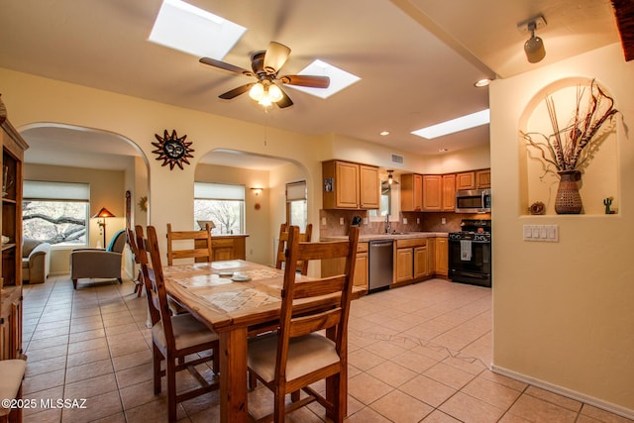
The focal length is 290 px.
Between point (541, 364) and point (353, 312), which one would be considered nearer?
point (541, 364)

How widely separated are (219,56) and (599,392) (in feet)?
12.0

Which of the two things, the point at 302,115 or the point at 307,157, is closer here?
the point at 302,115

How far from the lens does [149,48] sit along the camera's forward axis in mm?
2328

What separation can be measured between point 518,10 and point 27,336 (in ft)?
15.9

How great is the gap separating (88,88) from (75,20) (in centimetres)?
122

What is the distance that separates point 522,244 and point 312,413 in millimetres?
1913

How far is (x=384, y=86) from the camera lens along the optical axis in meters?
2.99

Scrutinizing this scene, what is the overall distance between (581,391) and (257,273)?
2379 millimetres

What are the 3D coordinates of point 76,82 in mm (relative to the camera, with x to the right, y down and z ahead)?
(-2382, -1277, 2904)

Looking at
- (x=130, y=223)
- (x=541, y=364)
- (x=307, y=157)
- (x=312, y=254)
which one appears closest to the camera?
(x=312, y=254)

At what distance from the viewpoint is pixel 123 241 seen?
5504 millimetres

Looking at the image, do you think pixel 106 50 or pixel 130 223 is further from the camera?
pixel 130 223

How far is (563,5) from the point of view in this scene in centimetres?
148

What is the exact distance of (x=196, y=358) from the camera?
2582 mm

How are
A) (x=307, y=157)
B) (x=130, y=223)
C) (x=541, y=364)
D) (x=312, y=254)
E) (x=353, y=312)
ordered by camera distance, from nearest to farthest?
(x=312, y=254) → (x=541, y=364) → (x=353, y=312) → (x=307, y=157) → (x=130, y=223)

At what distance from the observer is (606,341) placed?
185 centimetres

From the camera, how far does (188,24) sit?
2.33 m

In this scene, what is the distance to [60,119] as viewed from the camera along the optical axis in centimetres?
286

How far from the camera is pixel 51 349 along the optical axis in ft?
8.90

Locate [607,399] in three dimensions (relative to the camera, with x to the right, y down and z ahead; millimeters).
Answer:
(1822, 1179, 1835)

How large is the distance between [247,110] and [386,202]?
3.66 metres

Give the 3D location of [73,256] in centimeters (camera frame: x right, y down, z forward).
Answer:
(-417, 77, 503)
